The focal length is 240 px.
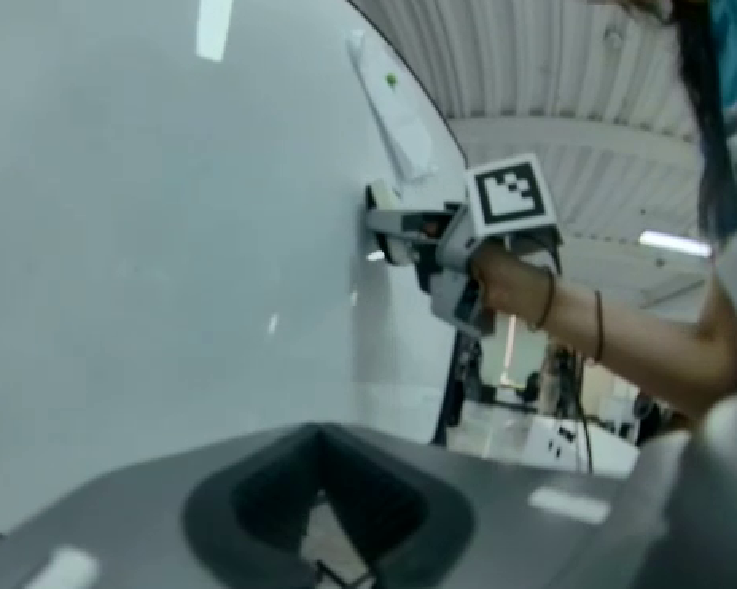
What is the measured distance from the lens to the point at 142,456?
0.111 m

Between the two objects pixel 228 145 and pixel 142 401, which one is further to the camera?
pixel 228 145

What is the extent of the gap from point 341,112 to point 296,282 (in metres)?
0.247

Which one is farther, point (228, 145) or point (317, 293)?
point (317, 293)

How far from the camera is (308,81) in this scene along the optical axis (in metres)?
0.239

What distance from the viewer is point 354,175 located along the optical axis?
11.94 inches

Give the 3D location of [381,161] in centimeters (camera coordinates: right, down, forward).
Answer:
(2.6, -20.8, 35.7)

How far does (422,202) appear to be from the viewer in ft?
1.548

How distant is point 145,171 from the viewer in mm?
118

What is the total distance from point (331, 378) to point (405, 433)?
11.33 inches

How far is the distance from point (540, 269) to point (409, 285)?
230mm

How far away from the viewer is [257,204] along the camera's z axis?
0.638 feet

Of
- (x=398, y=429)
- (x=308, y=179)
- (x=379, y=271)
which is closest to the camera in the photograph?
(x=308, y=179)

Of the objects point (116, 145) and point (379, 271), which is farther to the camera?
point (379, 271)

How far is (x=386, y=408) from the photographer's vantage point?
15.06 inches

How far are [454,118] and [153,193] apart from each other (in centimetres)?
231.8

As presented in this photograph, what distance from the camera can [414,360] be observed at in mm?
456

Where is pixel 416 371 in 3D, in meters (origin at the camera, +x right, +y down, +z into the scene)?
(0.097, 0.151, 0.466)

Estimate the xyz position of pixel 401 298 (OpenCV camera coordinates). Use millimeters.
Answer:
(56, 6, 403)

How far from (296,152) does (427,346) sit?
0.427 m

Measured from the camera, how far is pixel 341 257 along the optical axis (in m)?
0.284

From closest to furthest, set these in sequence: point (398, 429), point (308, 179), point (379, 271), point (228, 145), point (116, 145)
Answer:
point (116, 145), point (228, 145), point (308, 179), point (379, 271), point (398, 429)

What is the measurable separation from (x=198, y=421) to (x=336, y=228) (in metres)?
0.246
